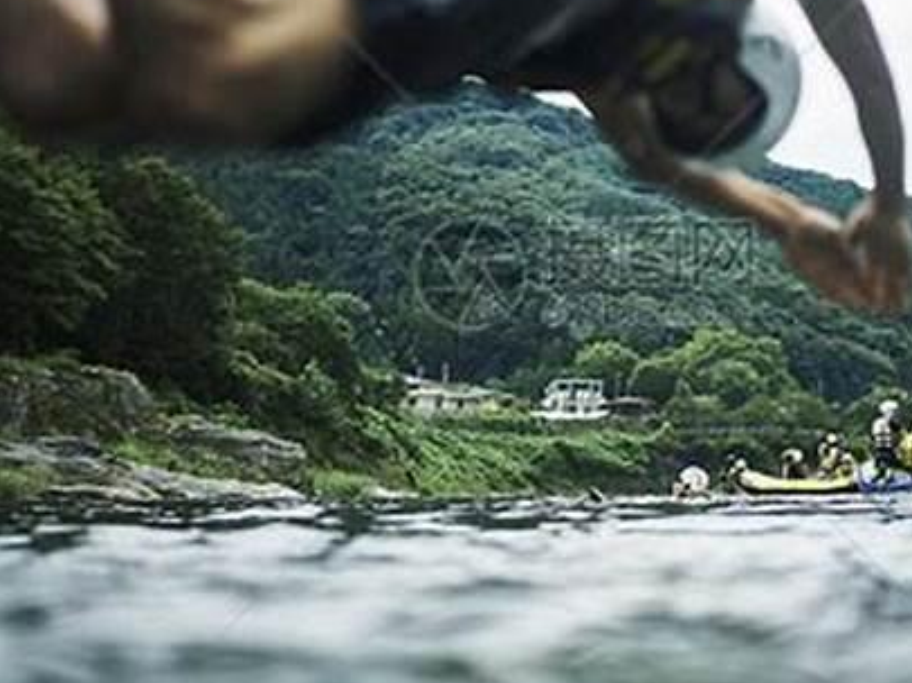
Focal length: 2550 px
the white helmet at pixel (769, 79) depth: 427.8 centimeters.
